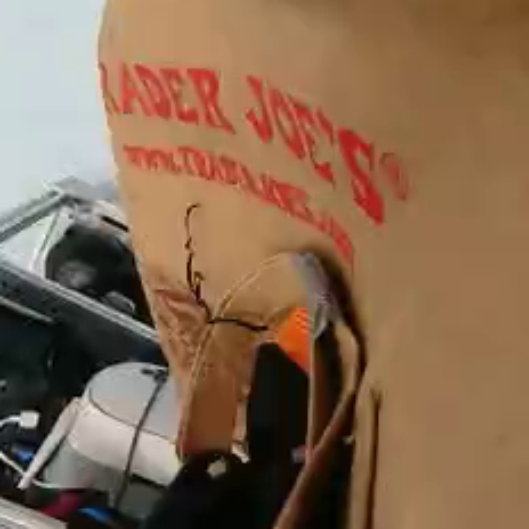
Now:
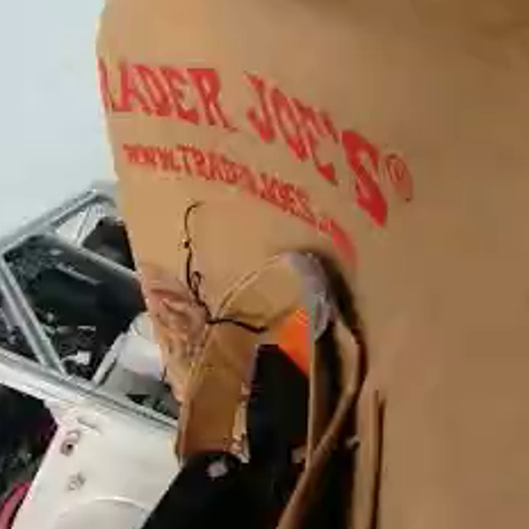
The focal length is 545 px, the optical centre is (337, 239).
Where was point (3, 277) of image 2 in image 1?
out of view
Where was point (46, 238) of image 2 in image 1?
out of view
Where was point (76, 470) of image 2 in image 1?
out of view
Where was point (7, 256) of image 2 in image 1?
out of view
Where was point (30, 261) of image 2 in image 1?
out of view
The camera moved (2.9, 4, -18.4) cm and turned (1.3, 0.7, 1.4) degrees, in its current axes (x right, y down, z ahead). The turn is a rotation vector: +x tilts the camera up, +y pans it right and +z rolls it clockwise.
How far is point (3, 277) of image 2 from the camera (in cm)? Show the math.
Same point in image 1: out of view, so can't triangulate
Depth ≈ 58.1 cm
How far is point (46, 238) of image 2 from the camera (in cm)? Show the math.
Same point in image 1: out of view, so can't triangulate
Depth ≈ 69.1 cm
